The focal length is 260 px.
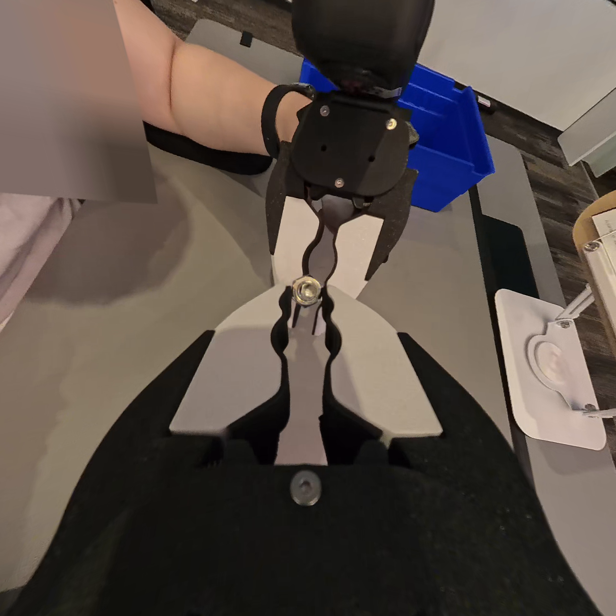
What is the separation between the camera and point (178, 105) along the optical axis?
0.946ft

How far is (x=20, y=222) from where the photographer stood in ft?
0.844

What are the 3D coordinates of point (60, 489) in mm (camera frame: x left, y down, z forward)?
(201, 147, 210)

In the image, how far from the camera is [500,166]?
0.585m

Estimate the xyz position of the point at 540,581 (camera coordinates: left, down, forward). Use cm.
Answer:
(-3.5, 4.1, 3.9)

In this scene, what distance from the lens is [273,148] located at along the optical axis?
0.251 metres

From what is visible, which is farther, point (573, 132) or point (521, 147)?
point (573, 132)

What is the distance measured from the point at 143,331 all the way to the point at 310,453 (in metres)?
0.214

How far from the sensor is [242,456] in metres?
0.056

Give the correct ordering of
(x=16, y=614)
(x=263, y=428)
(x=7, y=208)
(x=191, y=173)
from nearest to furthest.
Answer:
1. (x=16, y=614)
2. (x=263, y=428)
3. (x=7, y=208)
4. (x=191, y=173)

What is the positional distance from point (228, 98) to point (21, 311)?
0.962 ft

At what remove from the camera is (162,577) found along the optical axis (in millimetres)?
38

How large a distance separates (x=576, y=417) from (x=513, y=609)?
0.508m

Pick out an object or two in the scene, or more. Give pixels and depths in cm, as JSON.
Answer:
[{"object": "silver hex nut", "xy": [306, 291], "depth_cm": 14.3}]

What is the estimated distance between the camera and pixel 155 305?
11.07 inches

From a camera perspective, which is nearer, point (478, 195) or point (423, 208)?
point (423, 208)

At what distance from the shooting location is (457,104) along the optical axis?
18.41 inches

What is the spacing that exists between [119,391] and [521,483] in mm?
296
